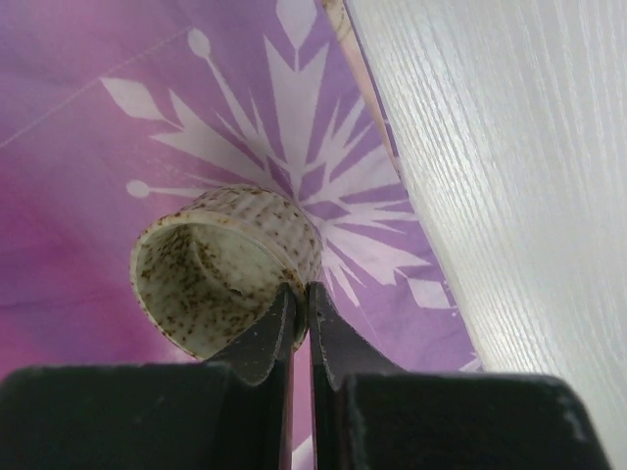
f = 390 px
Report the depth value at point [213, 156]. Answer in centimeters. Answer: Point [213, 156] sits about 17.5 centimeters away.
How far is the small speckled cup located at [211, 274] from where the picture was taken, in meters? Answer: I'd estimate 0.180 meters.
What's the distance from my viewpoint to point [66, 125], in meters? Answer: Point [66, 125] sits about 0.171 meters away.
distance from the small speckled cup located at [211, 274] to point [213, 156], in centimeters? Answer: 5.5 centimeters
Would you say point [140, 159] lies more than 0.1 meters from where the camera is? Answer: Yes.
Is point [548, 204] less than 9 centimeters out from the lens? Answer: No.
